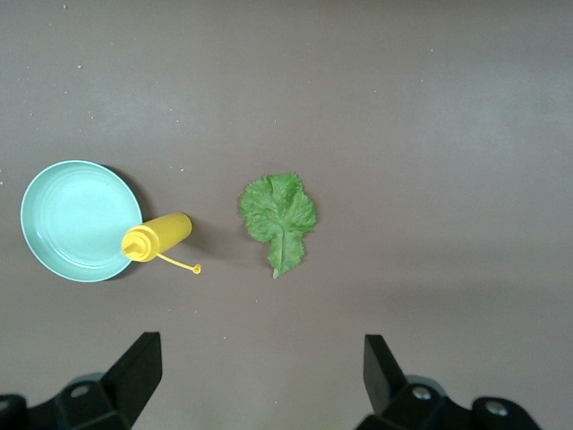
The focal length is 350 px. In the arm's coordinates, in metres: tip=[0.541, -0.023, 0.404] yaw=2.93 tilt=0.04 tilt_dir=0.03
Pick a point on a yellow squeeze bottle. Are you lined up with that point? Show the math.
Yellow squeeze bottle: at (146, 241)
Where the gripper would land: (288, 223)
Gap right in the picture ~ -0.172 m
Gap up in the picture ~ -0.001 m
Picture right, in the arm's axes = (cos(yaw), sin(yaw)) = (cos(2.93), sin(2.93)) = (-0.978, 0.210)
Picture up, in the arm's axes = (-sin(yaw), cos(yaw)) = (-0.210, -0.978)
Move = gap right * picture right + gap up * picture up = -0.172 * (-0.978, 0.210) + (-0.001) * (-0.210, -0.978) = (0.168, -0.035) m
Goal = tip + move = (0.541, -0.023) + (0.168, -0.035) = (0.709, -0.058) m
Distance to move = sqrt(0.168**2 + (-0.035)**2) = 0.172 m
Lined up (within 0.02 m)? 0.172 >= 0.02, so no
